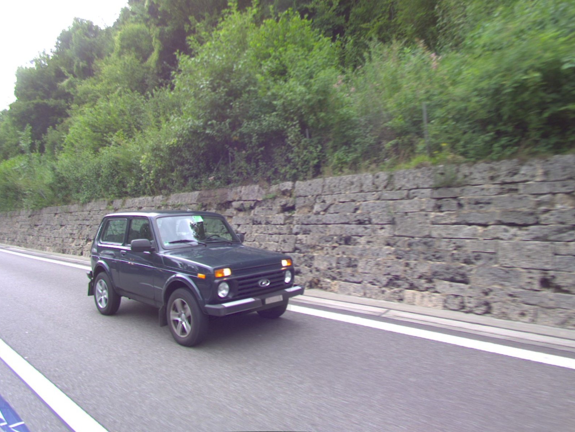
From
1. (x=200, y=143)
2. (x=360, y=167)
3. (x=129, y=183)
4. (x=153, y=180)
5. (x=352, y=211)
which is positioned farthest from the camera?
(x=129, y=183)

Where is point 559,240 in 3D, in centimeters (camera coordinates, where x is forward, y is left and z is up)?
(481, -352, -30)

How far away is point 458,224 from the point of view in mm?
5563

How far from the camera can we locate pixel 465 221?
553cm

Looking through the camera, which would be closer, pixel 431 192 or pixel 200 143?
pixel 431 192

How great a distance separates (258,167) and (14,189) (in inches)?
908

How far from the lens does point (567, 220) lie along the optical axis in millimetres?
4769

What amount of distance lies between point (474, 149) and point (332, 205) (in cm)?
256

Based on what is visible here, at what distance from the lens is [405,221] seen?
240 inches

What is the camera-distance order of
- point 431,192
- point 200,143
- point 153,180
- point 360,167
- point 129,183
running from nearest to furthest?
point 431,192
point 360,167
point 200,143
point 153,180
point 129,183

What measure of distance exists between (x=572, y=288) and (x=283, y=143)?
597 centimetres

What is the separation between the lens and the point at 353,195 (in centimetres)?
686

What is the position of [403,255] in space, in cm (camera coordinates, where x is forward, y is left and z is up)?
(598, -189, -64)

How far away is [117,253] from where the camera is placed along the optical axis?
509cm

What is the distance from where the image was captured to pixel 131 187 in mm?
12873

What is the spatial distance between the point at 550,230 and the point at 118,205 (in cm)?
1281

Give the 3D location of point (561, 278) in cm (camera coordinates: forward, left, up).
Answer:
(472, -348, -77)

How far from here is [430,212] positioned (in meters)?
5.88

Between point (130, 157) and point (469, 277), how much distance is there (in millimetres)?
11660

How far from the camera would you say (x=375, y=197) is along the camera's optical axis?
653cm

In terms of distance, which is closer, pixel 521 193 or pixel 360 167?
pixel 521 193

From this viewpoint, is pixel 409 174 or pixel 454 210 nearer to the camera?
pixel 454 210

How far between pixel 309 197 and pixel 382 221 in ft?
5.77
